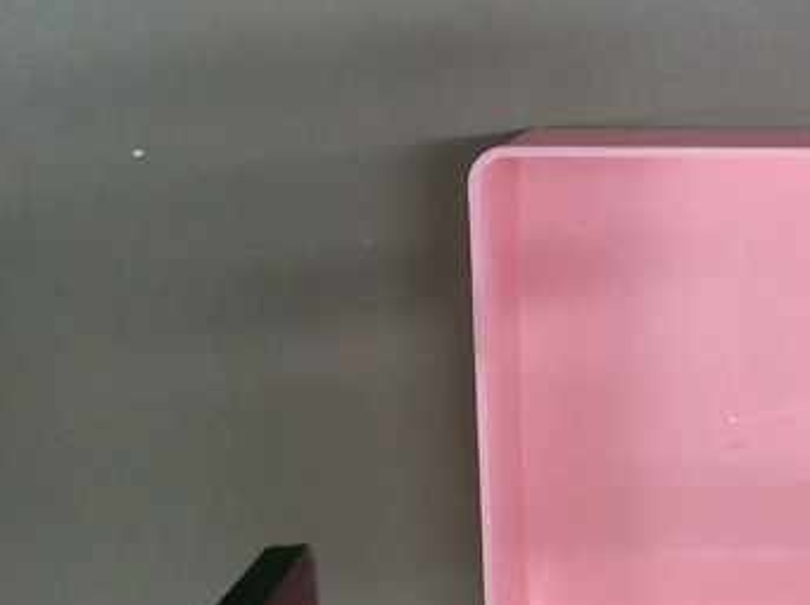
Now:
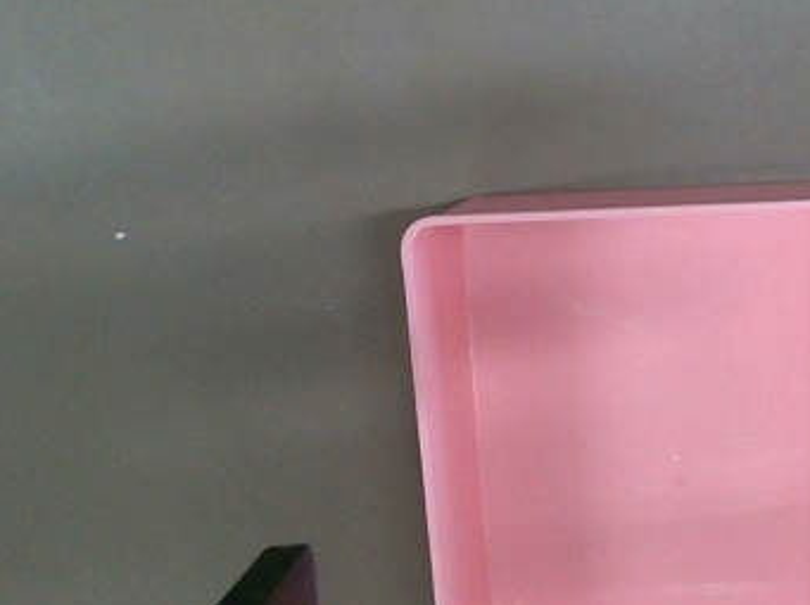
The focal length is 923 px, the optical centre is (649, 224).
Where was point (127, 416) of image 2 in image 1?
[140, 351]
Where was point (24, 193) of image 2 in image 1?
[32, 100]
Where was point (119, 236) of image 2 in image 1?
[137, 153]
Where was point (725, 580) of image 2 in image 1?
[775, 548]
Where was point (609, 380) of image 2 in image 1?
[667, 334]
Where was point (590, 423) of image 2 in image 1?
[643, 379]
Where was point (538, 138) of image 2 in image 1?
[607, 66]
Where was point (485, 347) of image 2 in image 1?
[535, 293]
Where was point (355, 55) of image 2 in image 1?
out of view
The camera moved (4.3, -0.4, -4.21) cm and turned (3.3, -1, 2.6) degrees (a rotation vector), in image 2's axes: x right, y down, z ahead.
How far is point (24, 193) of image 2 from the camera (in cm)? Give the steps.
Same point in image 1: (32, 100)
Lens distortion: too large to triangulate
Depth ≈ 47.1 cm
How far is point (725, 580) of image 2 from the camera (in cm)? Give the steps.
Same point in image 1: (775, 548)
Lens distortion: small
Corrected for the turn = (775, 548) rotated by (-3.3, 1, -2.6) degrees = (811, 603)
Disparity in x = 811 − 725 = 86 px
Pixels from centre = 811 − 649 = 162 px
Depth = (focal length × move right − pixels from centre × move ahead) ÷ disparity = (923 × 4.3 − 162 × (-4.21)) ÷ 86 = (3968.9 − (-682.02)) ÷ 86 = 4650.92 ÷ 86 = 54.1 cm
